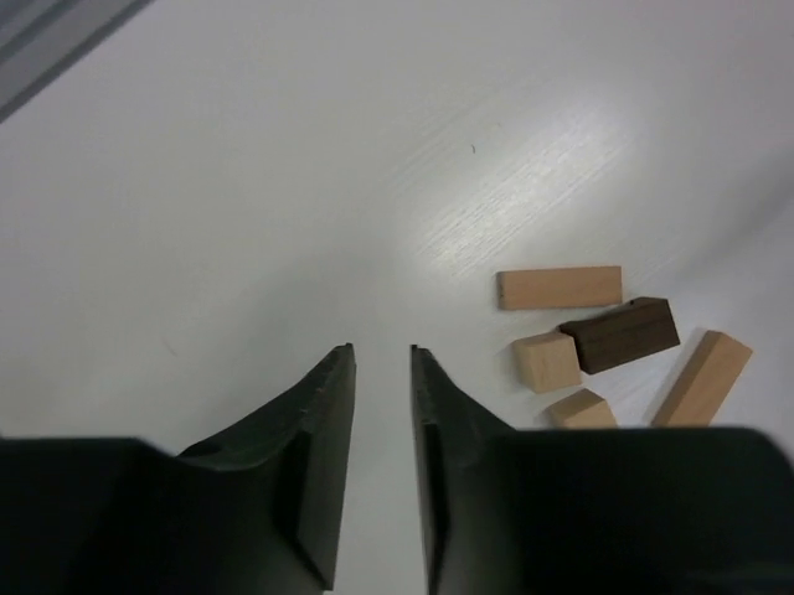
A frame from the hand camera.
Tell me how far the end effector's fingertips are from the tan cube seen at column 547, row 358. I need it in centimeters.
16.9 cm

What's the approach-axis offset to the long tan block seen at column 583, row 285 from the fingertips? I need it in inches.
4.6 in

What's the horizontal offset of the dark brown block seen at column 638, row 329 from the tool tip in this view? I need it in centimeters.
right 14.9 cm

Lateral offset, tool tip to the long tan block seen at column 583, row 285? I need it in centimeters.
right 12.1 cm

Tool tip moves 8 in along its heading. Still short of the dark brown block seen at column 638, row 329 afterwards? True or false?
false

